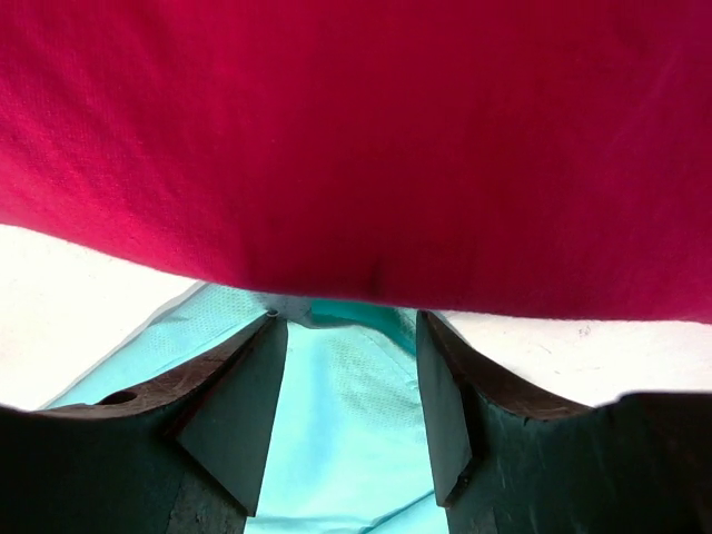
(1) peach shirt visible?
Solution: Nope
(2) Give the pixel coordinates of a red shirt. Not visible? Then just say "not visible".
Solution: (x=367, y=134)
